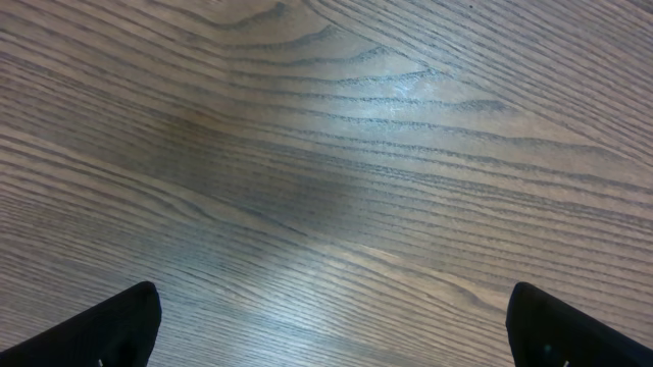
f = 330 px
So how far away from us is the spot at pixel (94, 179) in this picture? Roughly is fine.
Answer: Around 199 mm.
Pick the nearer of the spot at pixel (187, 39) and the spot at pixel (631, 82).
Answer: the spot at pixel (187, 39)
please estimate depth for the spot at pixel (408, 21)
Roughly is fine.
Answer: The depth is 195 mm.
